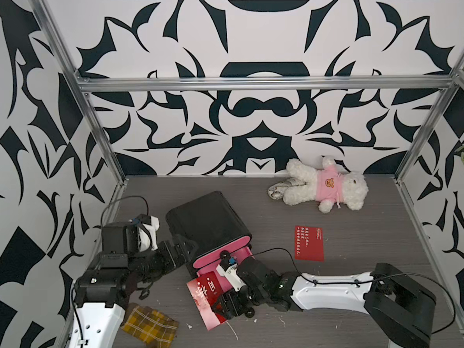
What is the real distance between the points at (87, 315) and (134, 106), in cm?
77.2
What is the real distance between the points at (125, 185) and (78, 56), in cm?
49.3
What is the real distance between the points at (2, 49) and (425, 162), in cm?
132.6
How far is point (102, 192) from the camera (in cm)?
112.7
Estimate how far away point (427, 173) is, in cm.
110.1
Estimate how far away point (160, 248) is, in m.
0.64
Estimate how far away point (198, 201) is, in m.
0.91
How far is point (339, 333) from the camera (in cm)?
84.9
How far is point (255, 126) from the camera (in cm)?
109.3
